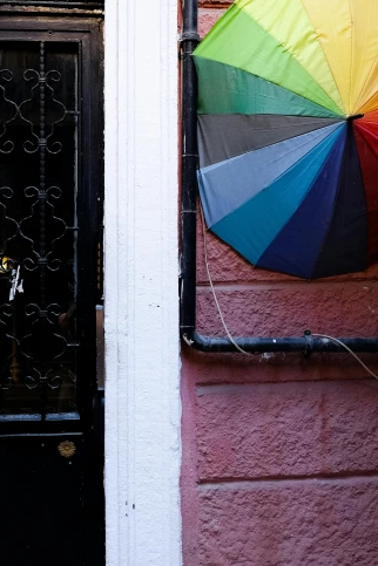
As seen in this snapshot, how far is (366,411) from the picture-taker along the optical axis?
2827mm

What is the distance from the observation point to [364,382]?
9.28 ft

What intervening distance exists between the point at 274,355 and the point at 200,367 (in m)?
0.32

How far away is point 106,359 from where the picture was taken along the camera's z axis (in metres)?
2.62

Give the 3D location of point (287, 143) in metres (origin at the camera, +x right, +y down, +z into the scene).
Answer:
(0.40, -0.57, 2.57)

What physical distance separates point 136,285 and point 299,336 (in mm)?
726

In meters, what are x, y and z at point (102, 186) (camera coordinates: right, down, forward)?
(-0.38, -0.43, 2.77)

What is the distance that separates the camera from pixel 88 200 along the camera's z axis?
2746 mm

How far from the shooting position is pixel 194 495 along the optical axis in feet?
8.78

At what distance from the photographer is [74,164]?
2767 millimetres

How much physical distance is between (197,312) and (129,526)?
0.92 metres

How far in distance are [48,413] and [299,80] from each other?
1.76 meters

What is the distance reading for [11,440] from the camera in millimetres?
2700

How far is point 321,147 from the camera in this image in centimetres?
255

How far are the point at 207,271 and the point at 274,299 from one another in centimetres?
31

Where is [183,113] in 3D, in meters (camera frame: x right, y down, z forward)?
(-0.02, -0.72, 2.63)

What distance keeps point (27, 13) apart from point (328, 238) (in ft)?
5.39

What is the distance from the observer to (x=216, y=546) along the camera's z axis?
2.68 m
